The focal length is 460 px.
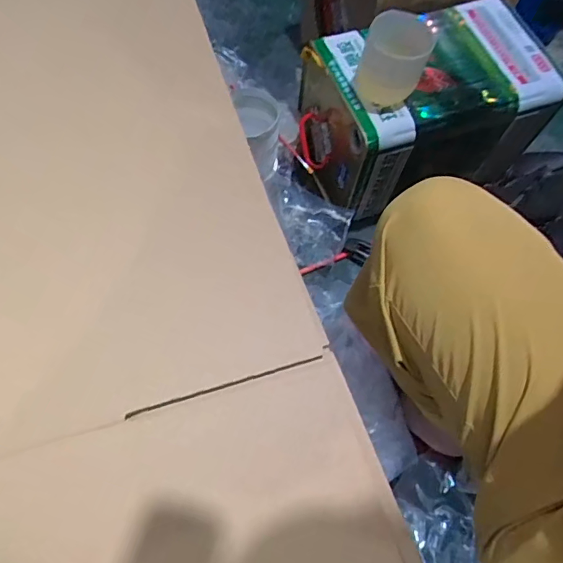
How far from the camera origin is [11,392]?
0.33 m

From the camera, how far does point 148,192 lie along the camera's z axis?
423 millimetres

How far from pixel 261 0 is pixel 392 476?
1.16 meters

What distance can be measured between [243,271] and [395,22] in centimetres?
48.4

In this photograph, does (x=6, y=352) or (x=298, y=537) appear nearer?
(x=298, y=537)

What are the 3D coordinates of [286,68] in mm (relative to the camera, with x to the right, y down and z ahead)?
(10, -491, 1069)

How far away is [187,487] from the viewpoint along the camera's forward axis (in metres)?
0.31

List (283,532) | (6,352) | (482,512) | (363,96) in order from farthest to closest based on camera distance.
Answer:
(363,96), (482,512), (6,352), (283,532)

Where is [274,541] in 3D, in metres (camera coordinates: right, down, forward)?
(-0.005, 0.170, 0.301)

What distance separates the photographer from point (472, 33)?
2.609ft

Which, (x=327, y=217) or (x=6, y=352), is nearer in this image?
(x=6, y=352)

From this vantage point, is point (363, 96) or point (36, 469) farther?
point (363, 96)

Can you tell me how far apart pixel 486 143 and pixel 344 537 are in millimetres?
741

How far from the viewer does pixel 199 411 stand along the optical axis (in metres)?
0.33

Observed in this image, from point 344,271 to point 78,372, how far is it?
575 millimetres

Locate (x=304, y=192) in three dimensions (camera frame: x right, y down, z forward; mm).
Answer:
(38, -149, 780)

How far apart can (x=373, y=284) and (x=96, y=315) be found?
23.5cm

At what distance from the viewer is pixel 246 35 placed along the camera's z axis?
1144mm

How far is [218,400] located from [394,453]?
1.296 ft

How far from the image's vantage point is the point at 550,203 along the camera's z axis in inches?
35.00

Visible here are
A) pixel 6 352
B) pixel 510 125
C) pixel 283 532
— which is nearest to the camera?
pixel 283 532

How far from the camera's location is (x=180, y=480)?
30.8 centimetres

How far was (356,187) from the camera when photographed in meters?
0.79
